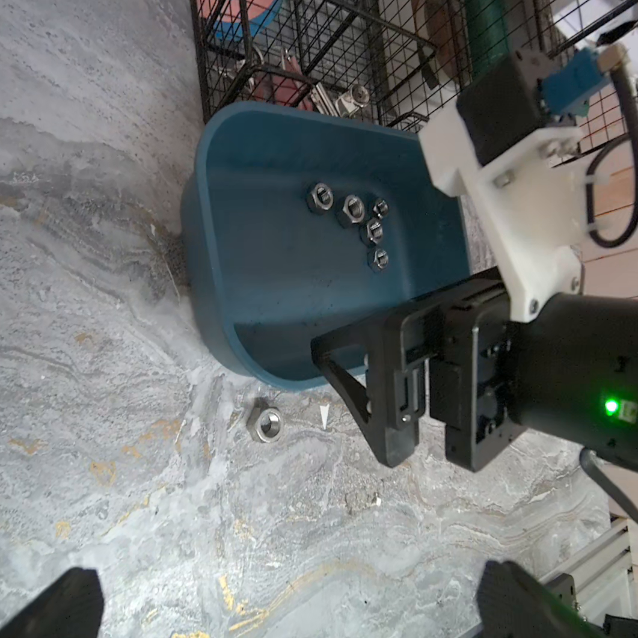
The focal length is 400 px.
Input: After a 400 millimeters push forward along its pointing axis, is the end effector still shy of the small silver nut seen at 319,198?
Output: nope
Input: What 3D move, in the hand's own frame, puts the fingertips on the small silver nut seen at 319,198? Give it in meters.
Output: 0.024 meters right, then 0.041 meters up, then 0.288 meters forward
